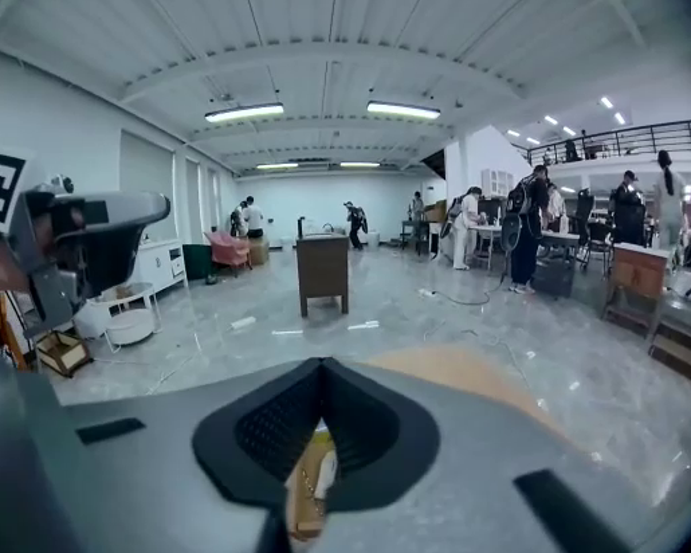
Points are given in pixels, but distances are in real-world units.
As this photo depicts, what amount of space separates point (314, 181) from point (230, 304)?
4.198 metres

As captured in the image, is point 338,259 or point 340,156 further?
point 340,156

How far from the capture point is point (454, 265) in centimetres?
371.7

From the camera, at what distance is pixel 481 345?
1.399 metres

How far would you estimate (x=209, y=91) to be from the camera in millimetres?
1748

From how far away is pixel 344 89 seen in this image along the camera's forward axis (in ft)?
7.504

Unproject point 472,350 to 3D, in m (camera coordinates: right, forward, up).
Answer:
(0.937, 1.346, -0.551)

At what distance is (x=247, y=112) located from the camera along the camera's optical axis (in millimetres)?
2096

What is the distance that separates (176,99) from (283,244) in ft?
13.993

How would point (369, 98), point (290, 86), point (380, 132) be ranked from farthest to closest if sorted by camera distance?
point (380, 132)
point (369, 98)
point (290, 86)

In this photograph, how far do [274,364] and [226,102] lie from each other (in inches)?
143.44

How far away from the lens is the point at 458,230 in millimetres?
3389

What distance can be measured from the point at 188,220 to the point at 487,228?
563.0 centimetres

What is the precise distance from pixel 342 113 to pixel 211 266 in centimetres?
374.6

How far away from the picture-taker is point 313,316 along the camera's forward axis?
6.438ft

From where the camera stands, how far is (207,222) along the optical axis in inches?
164.38

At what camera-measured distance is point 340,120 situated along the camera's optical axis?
10.603 ft

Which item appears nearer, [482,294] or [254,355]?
[254,355]

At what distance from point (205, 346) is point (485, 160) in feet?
20.535

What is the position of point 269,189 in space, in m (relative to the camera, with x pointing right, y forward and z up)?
(-2.081, 4.960, 2.386)

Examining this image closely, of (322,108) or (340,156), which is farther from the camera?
(340,156)

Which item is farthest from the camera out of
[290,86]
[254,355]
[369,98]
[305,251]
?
[369,98]

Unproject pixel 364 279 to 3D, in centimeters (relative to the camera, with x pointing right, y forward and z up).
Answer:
(29.0, 309.3, -5.2)
